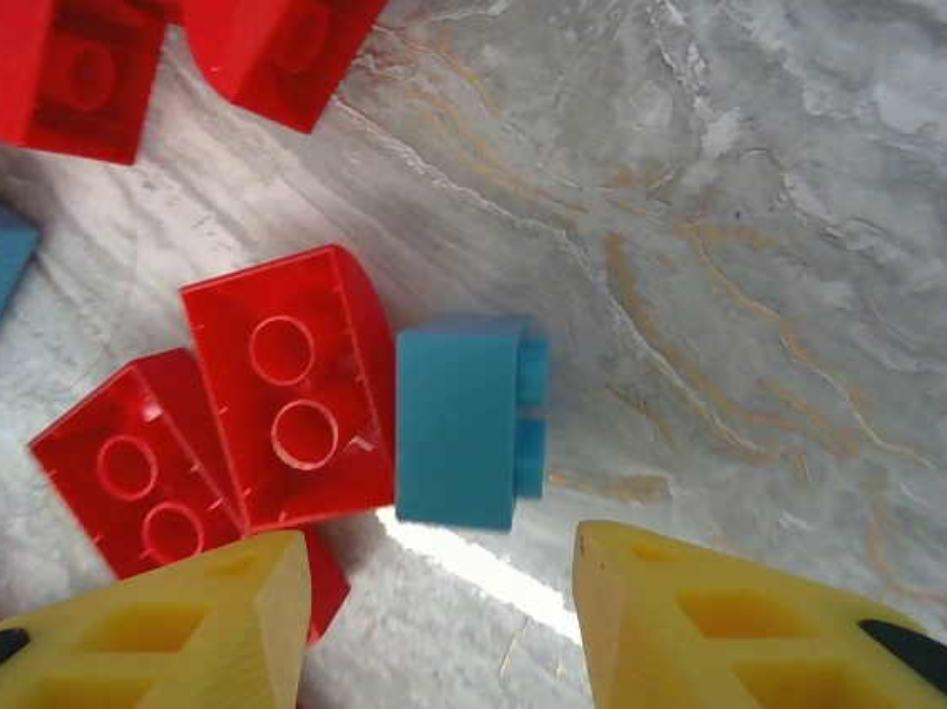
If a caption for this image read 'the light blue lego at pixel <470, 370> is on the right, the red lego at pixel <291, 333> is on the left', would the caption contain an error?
no
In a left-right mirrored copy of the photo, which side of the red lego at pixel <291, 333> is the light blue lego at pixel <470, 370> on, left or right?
left
